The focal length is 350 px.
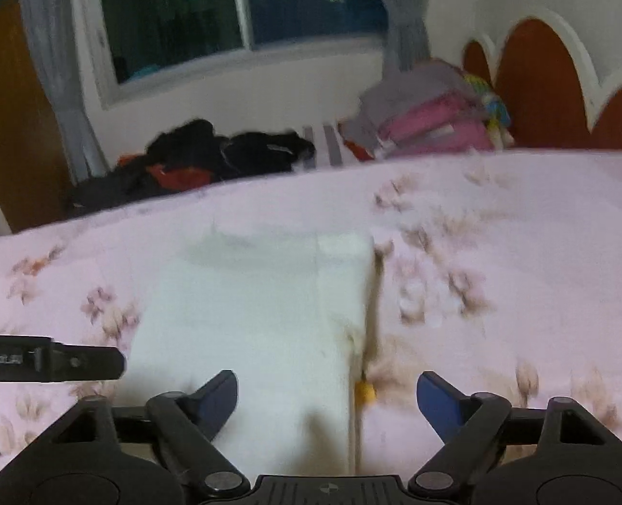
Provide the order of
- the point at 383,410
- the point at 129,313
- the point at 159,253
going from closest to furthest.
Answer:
the point at 383,410 < the point at 129,313 < the point at 159,253

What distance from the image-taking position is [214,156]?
4.232ft

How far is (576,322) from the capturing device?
24.5 cm

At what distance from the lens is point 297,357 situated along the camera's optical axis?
0.875ft

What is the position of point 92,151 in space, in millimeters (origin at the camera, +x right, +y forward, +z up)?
(-1266, 1738, 615)

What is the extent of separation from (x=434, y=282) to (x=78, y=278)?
44.7 cm

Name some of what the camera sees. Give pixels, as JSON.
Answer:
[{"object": "window", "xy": [243, 1]}]

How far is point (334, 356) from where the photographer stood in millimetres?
263

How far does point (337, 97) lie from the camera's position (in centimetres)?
179.6

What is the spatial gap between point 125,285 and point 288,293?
20.9cm

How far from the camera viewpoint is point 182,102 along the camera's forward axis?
1756mm

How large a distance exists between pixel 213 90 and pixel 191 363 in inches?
71.50

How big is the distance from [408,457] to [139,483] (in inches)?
7.44

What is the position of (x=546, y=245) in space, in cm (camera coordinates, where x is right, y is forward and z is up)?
(26.2, 33.6, 1.4)

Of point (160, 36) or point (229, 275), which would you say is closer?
point (229, 275)

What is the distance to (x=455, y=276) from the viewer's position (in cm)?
32.4

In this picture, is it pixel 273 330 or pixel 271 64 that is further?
pixel 271 64

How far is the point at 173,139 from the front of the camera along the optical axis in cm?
142.8
